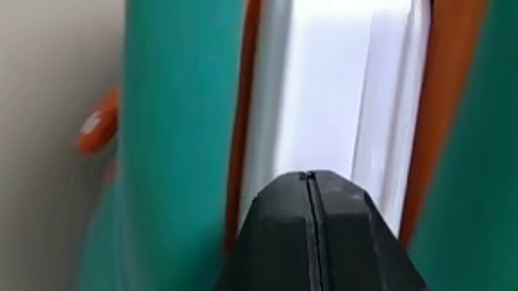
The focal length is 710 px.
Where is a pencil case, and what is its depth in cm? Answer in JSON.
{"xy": [333, 79], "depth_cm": 11.3}
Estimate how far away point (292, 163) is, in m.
0.112
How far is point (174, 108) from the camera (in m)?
0.116
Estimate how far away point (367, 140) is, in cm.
11.5
